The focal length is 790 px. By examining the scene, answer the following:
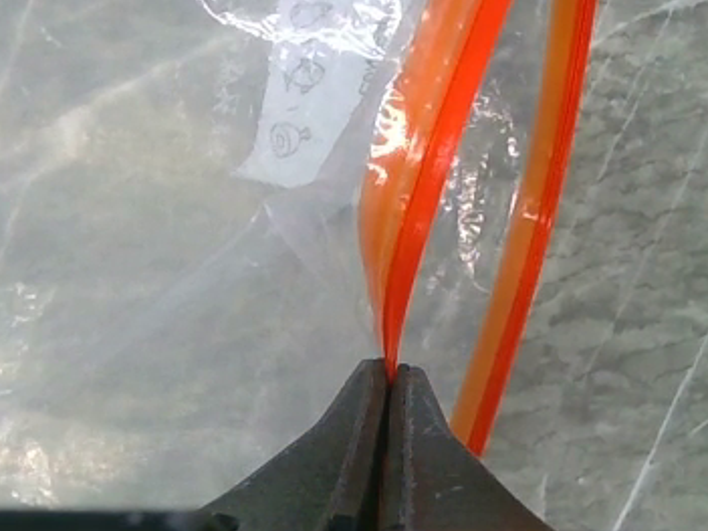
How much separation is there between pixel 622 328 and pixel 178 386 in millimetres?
175

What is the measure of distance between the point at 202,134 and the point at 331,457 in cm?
21.6

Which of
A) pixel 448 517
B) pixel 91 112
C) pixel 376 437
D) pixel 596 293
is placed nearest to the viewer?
pixel 448 517

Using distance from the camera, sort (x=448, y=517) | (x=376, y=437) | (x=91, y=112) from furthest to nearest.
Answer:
(x=91, y=112) → (x=376, y=437) → (x=448, y=517)

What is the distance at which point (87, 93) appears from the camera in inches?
11.42

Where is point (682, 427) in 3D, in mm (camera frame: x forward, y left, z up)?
(315, -137, -67)

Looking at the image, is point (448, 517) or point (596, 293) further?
point (596, 293)

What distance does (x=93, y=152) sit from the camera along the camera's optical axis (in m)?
0.291

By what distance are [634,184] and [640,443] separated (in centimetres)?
10.6

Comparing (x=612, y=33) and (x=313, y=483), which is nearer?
(x=313, y=483)

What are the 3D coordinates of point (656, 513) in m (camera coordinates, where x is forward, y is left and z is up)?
(0.315, -0.126, -0.103)

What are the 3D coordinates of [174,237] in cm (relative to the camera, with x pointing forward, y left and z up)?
(29.4, 6.4, 1.0)

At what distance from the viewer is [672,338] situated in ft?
1.031

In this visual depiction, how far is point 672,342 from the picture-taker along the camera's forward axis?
314 millimetres

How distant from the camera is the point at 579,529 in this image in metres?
0.312

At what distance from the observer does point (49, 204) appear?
0.289 metres

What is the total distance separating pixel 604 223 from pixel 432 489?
0.246 metres

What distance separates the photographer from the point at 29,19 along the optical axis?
288 millimetres

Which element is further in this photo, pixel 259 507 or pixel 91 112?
pixel 91 112

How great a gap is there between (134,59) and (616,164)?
0.614ft

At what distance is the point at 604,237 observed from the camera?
31.0cm

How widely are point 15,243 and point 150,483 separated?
0.098 metres

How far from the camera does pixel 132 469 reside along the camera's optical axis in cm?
29.4
